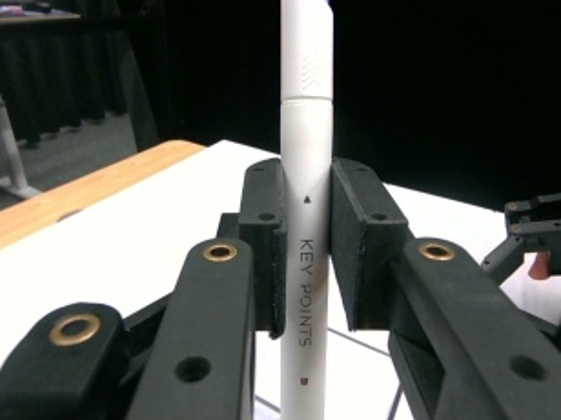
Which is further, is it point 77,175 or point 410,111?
point 77,175

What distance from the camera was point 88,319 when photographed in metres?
0.06

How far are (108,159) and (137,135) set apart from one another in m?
0.70

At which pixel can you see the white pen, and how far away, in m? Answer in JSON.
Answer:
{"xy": [305, 219], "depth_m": 0.097}

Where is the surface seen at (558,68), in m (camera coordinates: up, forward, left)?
(0.206, 0.570, -0.402)

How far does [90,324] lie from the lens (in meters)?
0.06

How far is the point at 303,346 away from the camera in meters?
0.10

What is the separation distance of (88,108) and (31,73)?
0.38m

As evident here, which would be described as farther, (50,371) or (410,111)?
(410,111)

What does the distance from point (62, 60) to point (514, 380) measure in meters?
2.64

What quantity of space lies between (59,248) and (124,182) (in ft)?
0.54

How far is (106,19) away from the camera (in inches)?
46.76

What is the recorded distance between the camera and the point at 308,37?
0.09 meters

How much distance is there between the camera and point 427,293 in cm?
6.5

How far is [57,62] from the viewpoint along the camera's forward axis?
218.6 centimetres

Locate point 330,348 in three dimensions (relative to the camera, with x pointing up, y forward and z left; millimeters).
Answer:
(-63, 178, -23)

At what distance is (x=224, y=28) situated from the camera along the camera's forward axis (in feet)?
3.18

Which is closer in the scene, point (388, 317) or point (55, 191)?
point (388, 317)
